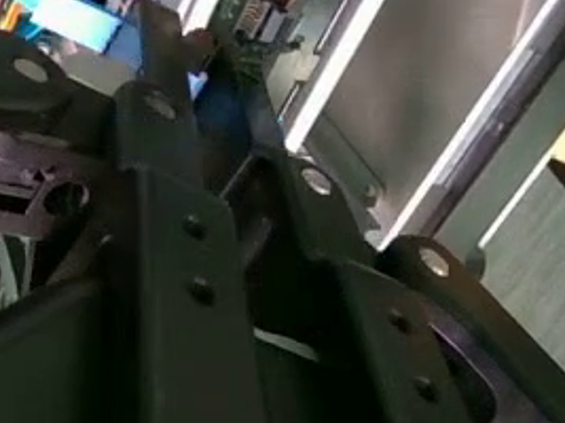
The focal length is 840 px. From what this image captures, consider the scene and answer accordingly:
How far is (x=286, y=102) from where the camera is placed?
219 millimetres

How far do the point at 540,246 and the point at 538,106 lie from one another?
7.291ft

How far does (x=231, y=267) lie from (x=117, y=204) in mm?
17

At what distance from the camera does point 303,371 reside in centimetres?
9.4

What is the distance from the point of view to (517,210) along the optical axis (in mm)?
2210

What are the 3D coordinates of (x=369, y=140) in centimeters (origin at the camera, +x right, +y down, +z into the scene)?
(2.9, -2.5, 29.6)

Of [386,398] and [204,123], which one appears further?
[204,123]

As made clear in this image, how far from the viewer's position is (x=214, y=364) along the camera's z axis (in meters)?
0.08

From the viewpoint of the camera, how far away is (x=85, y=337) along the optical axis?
0.08 metres

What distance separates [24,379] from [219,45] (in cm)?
9.3

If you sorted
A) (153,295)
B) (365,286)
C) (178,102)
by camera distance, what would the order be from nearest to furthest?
(153,295)
(365,286)
(178,102)

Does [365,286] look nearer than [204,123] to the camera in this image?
Yes

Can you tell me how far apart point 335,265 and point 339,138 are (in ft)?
0.67

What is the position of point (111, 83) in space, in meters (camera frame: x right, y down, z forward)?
(-0.027, -0.020, 0.129)

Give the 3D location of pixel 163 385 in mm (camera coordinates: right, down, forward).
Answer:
(-10, 14, 70)

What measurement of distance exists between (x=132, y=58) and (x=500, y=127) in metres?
0.12

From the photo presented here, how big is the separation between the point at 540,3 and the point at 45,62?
0.15 m

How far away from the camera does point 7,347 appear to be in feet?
0.24

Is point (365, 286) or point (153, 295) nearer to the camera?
point (153, 295)

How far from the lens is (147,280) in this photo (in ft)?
0.27

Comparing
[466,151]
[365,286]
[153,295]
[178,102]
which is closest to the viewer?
[153,295]

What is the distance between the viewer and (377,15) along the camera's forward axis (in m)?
0.30

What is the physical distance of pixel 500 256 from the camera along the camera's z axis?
7.622ft
